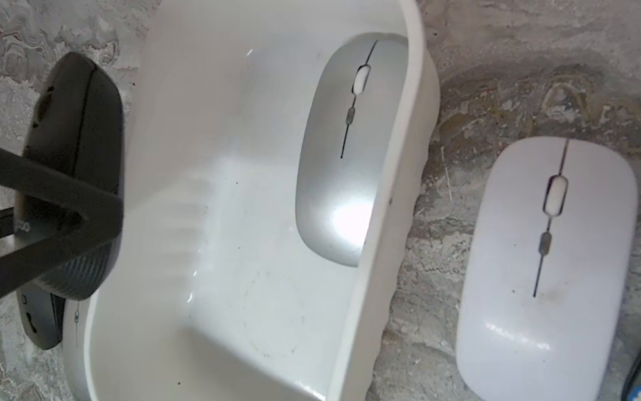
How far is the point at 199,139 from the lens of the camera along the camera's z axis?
278mm

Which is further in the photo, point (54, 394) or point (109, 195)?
point (54, 394)

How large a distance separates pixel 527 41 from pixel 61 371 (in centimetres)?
42.2

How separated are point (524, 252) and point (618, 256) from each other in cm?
3.3

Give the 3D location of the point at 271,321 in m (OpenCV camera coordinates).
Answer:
(-0.030, 0.068, 0.265)

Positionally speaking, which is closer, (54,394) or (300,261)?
(300,261)

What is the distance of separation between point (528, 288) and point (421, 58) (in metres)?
0.095

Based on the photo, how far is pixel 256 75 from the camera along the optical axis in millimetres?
280

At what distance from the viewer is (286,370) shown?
0.257 m

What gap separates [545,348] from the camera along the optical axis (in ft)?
0.549

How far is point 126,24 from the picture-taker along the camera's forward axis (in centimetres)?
36.3

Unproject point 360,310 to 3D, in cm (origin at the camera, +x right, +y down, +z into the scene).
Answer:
(1.5, 3.9, 16.4)

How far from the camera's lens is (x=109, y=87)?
0.180 metres

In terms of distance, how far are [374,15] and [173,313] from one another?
0.215m

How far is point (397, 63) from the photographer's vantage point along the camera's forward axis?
8.17 inches

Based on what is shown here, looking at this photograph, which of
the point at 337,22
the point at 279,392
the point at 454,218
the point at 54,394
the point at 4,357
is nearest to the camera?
the point at 454,218

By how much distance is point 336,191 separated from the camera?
8.63 inches

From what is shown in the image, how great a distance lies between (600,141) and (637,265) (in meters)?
0.050

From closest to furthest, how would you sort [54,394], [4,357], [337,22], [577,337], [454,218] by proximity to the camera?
[577,337] < [454,218] < [337,22] < [54,394] < [4,357]

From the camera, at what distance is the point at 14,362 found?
0.424 metres

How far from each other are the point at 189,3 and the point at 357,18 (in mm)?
93

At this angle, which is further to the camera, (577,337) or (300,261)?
(300,261)

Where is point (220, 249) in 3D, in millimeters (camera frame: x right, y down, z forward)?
(-65, 30, 288)
